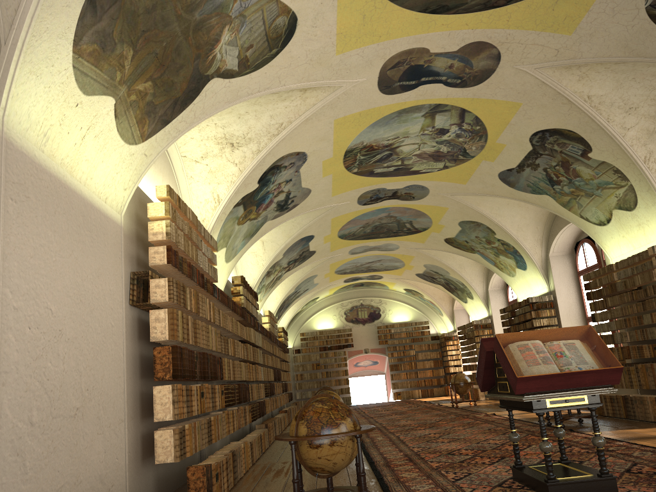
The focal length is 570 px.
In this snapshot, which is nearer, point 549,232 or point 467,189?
point 467,189

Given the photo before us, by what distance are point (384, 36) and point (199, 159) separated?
4.58 metres

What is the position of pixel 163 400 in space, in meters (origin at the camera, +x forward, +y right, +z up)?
(8.07, -2.34, -2.04)

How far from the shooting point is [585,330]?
718 centimetres

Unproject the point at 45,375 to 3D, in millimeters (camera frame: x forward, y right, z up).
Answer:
(5496, -2737, -1145)

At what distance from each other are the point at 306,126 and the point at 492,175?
6.95 meters

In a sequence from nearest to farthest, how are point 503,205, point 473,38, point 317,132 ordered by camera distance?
point 473,38 < point 317,132 < point 503,205

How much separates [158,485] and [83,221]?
4.61 meters

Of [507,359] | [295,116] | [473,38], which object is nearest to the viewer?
[507,359]

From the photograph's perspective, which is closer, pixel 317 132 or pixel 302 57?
pixel 302 57

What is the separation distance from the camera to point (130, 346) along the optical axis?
8.27 meters

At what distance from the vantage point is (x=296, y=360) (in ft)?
120

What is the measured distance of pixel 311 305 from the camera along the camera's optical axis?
38.0 metres

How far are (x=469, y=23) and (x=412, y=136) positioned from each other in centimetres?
465

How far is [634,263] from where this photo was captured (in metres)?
13.7

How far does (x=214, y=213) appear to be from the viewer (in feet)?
41.5

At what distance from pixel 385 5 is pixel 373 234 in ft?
50.6

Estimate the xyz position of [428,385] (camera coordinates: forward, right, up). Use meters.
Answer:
(36.13, 6.38, -8.18)

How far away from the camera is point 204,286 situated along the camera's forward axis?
10.9 metres

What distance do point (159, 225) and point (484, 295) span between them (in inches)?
886

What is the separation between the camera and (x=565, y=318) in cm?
2006

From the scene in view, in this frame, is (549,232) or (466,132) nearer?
(466,132)

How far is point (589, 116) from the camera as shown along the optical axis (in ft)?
40.4
